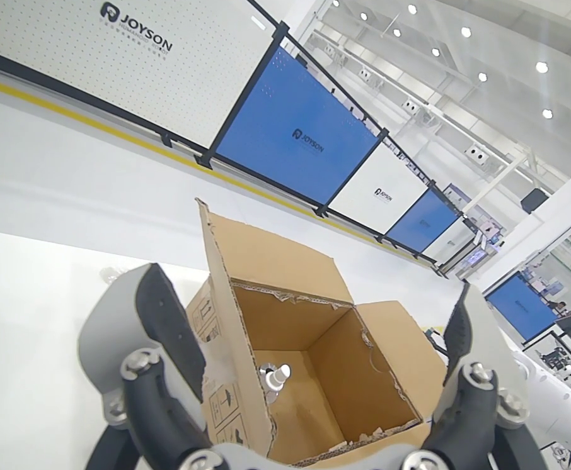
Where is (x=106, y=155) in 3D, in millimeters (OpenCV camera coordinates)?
(-1050, -462, 1892)

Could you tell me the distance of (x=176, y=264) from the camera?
1.57 m

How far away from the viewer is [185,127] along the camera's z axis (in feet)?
7.98

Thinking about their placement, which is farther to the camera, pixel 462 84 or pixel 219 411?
pixel 462 84

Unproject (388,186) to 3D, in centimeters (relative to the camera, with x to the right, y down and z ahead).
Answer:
(127.5, -60.4, 372.5)

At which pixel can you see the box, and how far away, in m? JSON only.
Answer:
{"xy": [315, 344], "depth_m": 0.593}

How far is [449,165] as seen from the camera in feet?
20.30

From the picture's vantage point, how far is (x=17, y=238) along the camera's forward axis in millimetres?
447

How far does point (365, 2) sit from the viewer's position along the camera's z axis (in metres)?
6.44

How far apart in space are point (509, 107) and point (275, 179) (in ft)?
19.15

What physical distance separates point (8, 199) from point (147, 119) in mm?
1238

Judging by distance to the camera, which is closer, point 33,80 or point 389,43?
point 33,80

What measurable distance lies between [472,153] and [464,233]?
2.00 m

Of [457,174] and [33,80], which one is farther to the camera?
[457,174]

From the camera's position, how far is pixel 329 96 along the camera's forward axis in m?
2.69

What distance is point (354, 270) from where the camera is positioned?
307.2cm

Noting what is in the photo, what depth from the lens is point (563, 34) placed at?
458.1cm

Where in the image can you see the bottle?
(273, 375)

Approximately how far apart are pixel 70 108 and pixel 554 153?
7.39m
